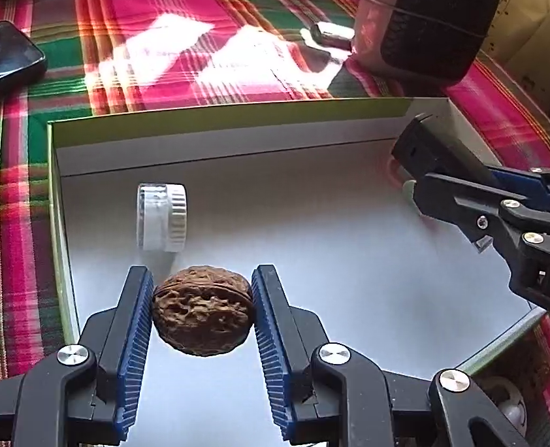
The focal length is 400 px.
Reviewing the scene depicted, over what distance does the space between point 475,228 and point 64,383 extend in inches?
5.86

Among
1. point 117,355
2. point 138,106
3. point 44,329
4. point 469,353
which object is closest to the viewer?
point 117,355

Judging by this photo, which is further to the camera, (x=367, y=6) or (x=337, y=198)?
(x=367, y=6)

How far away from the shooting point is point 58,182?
0.150 m

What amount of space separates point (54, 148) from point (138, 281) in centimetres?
8.9

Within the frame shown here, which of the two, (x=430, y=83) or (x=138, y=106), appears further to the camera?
(x=430, y=83)

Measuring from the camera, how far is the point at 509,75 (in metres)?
0.436

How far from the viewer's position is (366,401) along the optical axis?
0.070 metres

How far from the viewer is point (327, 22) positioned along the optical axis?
34.5 centimetres

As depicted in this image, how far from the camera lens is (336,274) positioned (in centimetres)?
18.5

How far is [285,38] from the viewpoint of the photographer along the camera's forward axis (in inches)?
11.77

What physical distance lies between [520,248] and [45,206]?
187mm

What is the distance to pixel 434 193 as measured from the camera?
0.169 metres

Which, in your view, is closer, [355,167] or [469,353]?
[469,353]

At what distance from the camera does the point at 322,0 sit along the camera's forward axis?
0.379 m

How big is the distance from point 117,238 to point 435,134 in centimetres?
14.7

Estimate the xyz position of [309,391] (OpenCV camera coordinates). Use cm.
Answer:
(0.8, 3.4, 7.7)

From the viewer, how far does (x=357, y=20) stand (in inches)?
10.98

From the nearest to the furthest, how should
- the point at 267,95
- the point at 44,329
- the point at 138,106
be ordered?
the point at 44,329
the point at 138,106
the point at 267,95

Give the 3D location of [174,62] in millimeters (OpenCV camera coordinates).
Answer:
(-63, -104, 239)

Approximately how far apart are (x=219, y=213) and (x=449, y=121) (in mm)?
168

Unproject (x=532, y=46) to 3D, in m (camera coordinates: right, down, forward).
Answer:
(0.528, -0.316, 0.620)

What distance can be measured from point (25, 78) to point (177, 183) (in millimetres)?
117
